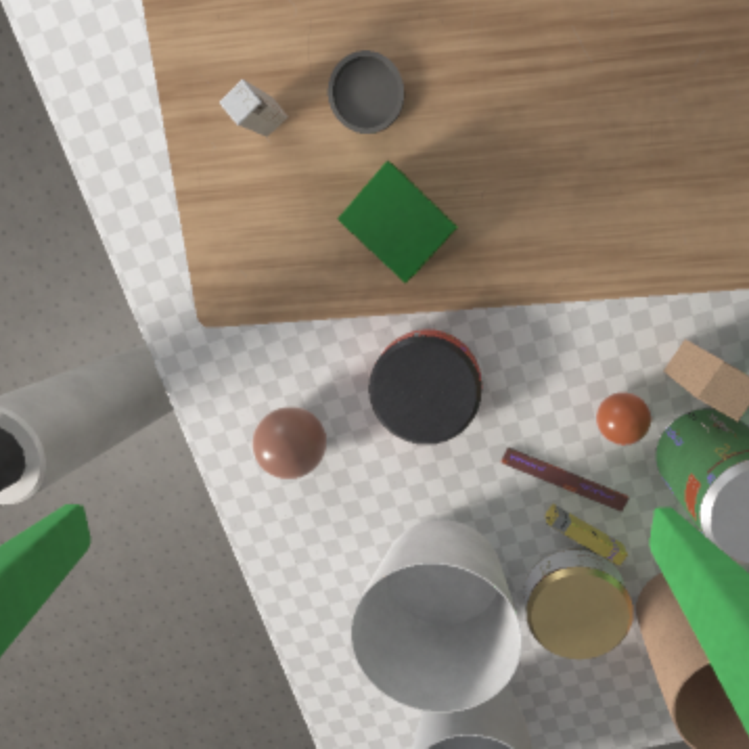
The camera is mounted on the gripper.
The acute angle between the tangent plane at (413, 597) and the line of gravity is 89°.
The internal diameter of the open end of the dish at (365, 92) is 4.7 cm.
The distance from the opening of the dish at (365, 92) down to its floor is 0.7 cm.
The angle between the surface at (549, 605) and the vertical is 90°.
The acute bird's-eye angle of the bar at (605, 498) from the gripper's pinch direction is 21°.
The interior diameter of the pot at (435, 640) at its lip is 12.3 cm.
